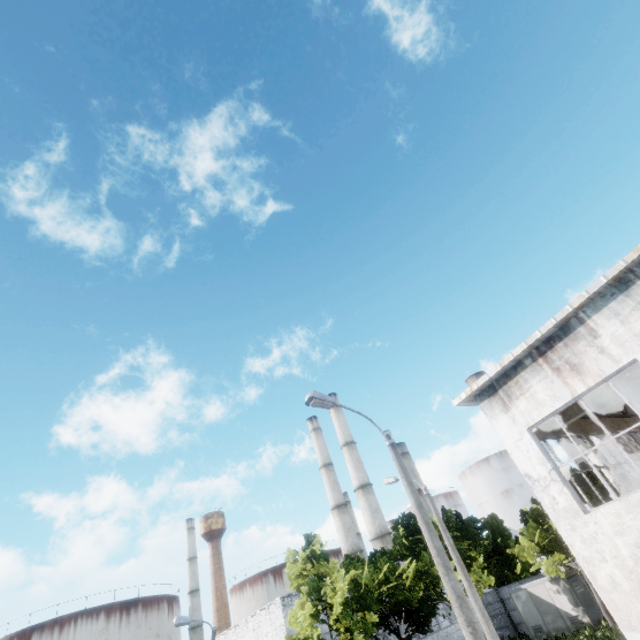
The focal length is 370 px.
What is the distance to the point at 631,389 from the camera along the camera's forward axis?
65.0ft

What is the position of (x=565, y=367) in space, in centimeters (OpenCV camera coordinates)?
(746, 148, 1113)

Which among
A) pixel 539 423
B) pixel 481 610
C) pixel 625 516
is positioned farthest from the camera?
pixel 481 610

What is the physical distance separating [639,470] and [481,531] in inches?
1368

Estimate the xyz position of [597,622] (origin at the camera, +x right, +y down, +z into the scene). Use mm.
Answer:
(19568, 21303, 25550)

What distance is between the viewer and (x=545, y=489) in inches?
440

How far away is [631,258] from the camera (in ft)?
31.9

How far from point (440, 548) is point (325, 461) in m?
51.4

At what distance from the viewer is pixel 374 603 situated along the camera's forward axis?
68.5 ft

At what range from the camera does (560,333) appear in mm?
11385

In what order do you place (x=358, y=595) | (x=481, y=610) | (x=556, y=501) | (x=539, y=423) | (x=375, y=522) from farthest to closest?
(x=375, y=522) → (x=358, y=595) → (x=481, y=610) → (x=539, y=423) → (x=556, y=501)

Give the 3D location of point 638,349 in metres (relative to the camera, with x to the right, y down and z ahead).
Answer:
(8.41, 0.80, 9.70)

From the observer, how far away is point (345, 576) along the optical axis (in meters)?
21.6

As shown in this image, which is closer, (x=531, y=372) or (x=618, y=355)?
(x=618, y=355)

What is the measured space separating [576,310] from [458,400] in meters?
4.93

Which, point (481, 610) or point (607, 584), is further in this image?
point (481, 610)

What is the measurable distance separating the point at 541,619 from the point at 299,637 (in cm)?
1989

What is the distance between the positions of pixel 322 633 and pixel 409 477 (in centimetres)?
2366

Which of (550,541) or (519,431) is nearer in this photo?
(519,431)

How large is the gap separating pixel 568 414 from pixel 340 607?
57.4 feet

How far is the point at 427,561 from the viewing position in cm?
2227

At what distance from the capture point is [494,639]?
45.5 ft

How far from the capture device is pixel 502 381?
12.8 m
